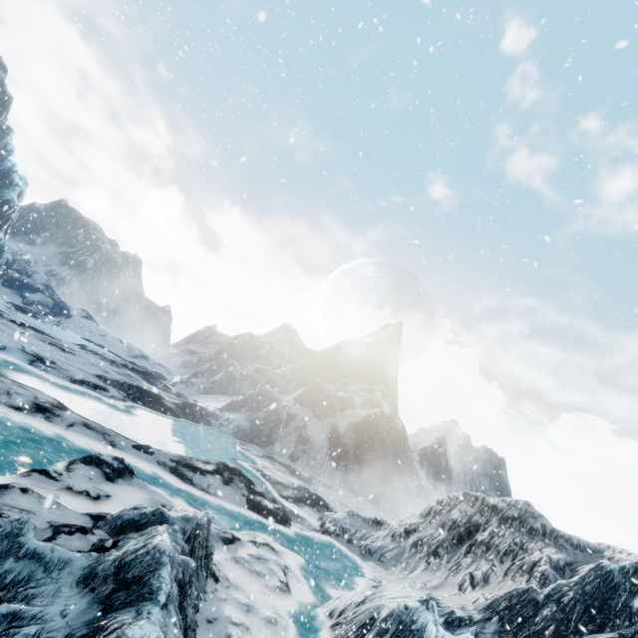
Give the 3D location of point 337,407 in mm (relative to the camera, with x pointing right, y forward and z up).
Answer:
(2434, 42094, -11642)

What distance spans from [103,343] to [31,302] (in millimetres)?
12280

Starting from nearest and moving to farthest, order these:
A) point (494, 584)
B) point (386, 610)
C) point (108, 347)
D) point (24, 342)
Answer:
point (386, 610)
point (494, 584)
point (24, 342)
point (108, 347)

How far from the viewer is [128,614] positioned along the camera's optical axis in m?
3.54

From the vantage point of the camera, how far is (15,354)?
52.4 ft

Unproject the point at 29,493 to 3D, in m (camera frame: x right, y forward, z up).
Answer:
(-5.13, 5.65, -3.10)

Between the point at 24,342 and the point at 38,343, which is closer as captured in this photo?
the point at 24,342

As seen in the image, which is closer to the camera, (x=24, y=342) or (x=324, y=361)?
(x=24, y=342)

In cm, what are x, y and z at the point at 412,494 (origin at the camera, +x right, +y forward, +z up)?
(1050, 3594, -1982)

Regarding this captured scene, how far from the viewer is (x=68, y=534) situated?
4.61m

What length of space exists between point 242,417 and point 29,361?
802 inches

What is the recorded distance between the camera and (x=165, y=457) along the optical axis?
12.1 metres

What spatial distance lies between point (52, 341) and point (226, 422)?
619 inches

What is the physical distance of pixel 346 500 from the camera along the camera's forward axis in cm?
2705

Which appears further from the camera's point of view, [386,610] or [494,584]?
[494,584]

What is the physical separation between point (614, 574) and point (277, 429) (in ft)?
95.2

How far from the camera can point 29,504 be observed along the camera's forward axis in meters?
5.32

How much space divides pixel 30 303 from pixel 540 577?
231 ft

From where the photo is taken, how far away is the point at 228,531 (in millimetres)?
8414

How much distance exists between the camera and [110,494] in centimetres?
755

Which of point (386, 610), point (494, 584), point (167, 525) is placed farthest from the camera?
point (494, 584)

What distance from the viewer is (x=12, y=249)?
1344 inches

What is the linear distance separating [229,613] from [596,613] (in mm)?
9186
